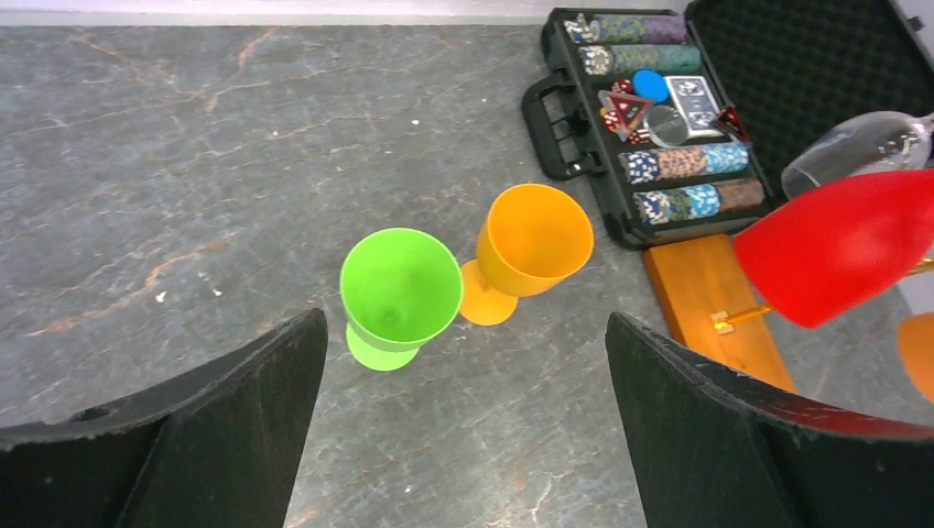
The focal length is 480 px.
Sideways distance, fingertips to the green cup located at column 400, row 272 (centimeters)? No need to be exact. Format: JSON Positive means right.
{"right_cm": -6}
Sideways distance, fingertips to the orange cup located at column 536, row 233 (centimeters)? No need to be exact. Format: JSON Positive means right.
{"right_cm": 6}
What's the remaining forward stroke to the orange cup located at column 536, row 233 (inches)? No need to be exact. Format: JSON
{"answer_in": 8}
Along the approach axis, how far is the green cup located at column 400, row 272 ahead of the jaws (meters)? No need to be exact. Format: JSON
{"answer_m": 0.16}
